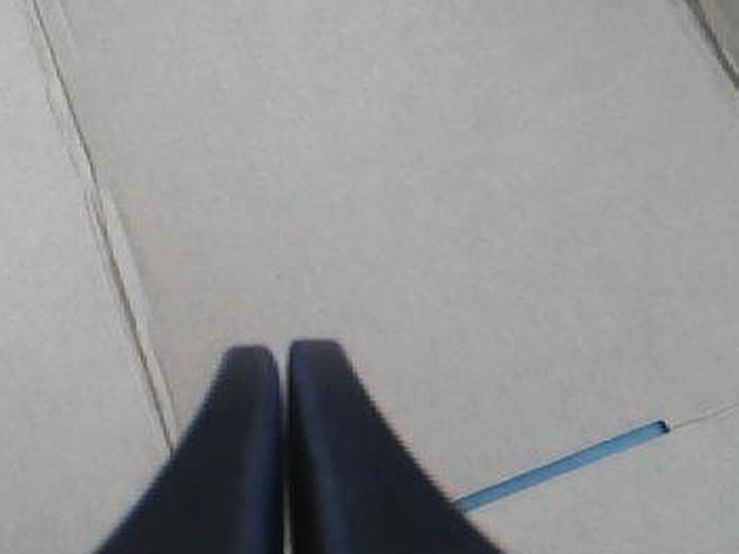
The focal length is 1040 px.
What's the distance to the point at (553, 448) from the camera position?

0.280 m

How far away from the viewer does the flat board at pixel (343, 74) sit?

0.301 m

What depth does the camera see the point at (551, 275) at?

0.290 m

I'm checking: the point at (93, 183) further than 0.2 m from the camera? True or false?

True

